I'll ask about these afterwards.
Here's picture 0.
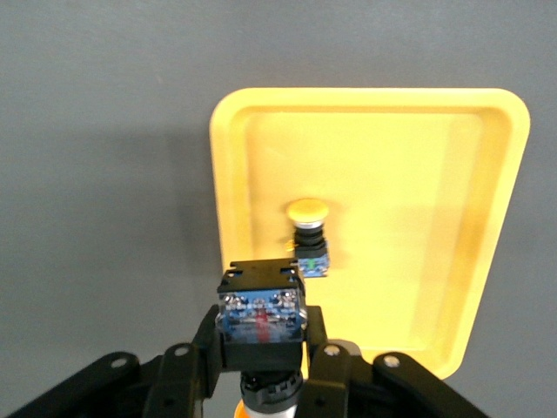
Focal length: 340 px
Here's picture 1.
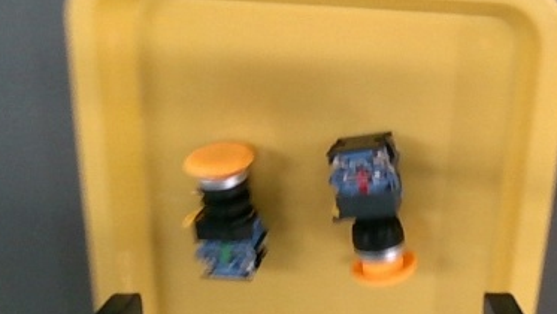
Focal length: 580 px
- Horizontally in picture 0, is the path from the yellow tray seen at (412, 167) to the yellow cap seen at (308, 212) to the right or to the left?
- left
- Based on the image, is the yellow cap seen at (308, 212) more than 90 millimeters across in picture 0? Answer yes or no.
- no
